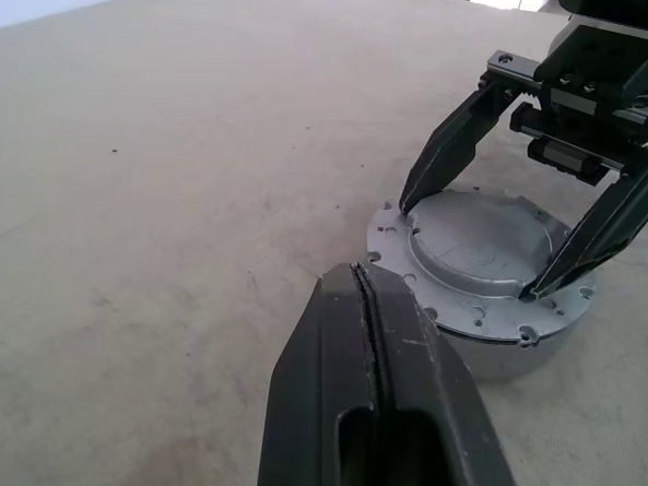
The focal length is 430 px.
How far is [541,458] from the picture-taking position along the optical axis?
0.484 ft

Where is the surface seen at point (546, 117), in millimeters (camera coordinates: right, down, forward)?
(105, -59, 201)

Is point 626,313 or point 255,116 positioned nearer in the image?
point 626,313

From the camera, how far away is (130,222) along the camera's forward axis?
23.6 cm

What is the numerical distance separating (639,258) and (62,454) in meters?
0.274

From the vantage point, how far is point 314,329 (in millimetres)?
70

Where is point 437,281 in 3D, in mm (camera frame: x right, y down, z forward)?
(45, 15, 171)

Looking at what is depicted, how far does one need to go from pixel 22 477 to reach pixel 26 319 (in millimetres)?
73

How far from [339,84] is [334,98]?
0.031m

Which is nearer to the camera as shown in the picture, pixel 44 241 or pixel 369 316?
pixel 369 316

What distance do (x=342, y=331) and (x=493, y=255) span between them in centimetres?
12.3

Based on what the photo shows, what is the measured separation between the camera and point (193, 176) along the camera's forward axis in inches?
10.65

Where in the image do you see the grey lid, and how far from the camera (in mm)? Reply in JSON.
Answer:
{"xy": [480, 256], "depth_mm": 171}

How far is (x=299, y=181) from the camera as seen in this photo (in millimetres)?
266

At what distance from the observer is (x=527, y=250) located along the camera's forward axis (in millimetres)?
173

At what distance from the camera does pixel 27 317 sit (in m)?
0.189

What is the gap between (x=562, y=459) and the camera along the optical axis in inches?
5.79

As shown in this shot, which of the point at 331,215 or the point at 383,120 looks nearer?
the point at 331,215
